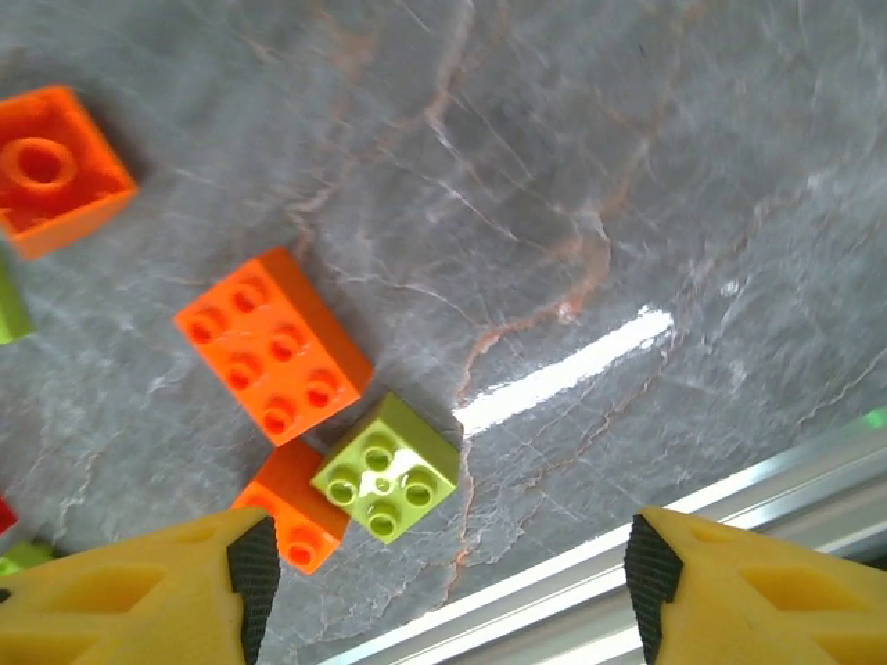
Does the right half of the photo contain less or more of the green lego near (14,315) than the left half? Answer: less
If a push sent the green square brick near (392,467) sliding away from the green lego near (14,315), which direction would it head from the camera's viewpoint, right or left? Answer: right
